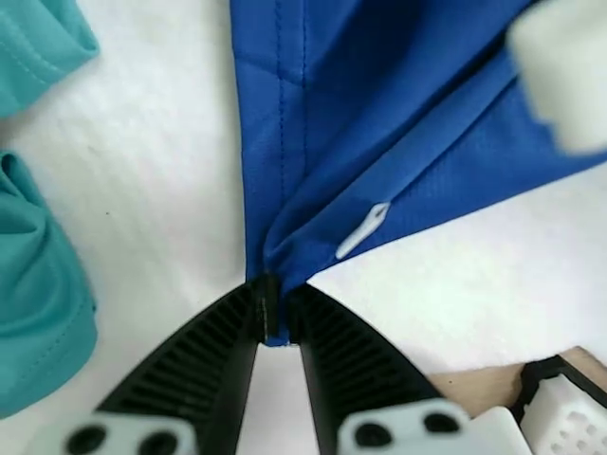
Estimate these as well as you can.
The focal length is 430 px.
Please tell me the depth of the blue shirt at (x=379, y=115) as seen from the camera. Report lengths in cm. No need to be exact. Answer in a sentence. From the viewpoint of this photo, the blue shirt at (x=379, y=115) is 13 centimetres away.
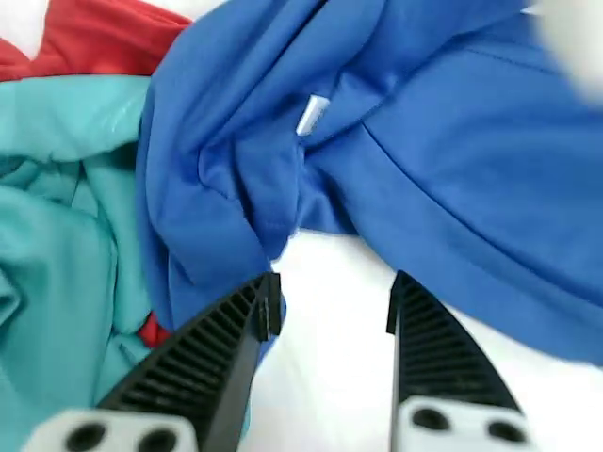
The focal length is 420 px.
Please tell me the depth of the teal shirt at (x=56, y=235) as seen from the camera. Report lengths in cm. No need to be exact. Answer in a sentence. From the viewpoint of this photo, the teal shirt at (x=56, y=235) is 17 centimetres away.
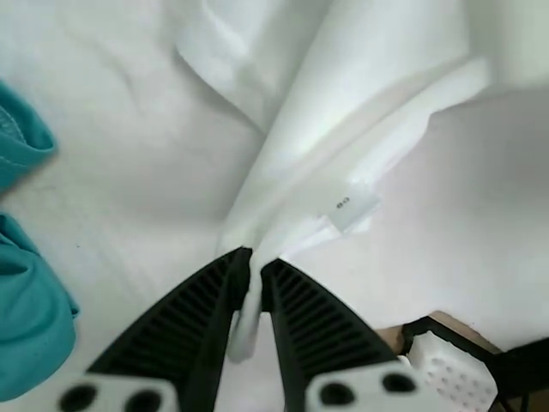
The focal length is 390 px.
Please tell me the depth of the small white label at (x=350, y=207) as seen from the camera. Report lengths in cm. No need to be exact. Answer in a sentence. From the viewpoint of this photo, the small white label at (x=350, y=207) is 15 centimetres away.
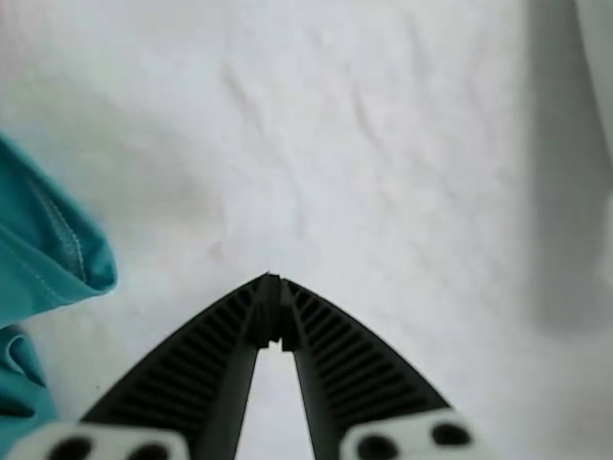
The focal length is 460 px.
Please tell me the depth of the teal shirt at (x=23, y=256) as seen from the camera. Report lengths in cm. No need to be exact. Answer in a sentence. From the viewpoint of this photo, the teal shirt at (x=23, y=256) is 14 centimetres away.
